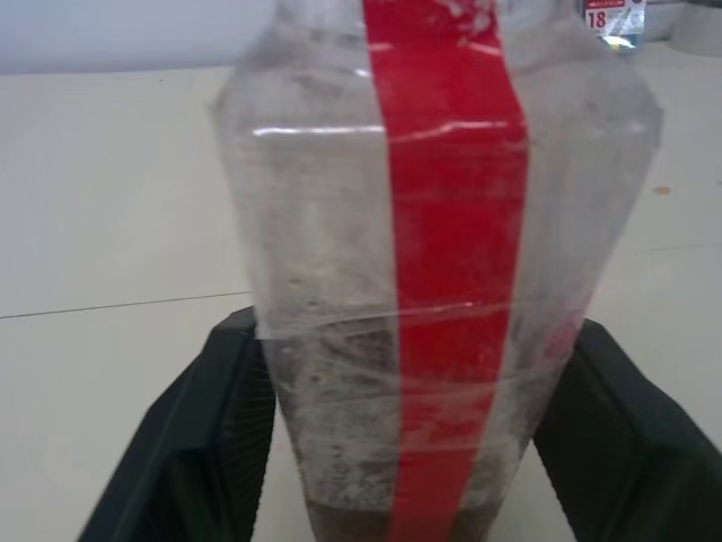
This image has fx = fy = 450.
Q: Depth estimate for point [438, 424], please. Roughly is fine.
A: about 62 millimeters
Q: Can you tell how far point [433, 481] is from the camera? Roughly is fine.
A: about 67 millimeters
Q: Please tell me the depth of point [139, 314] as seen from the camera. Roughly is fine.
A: about 199 millimeters
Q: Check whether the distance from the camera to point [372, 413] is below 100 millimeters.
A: yes
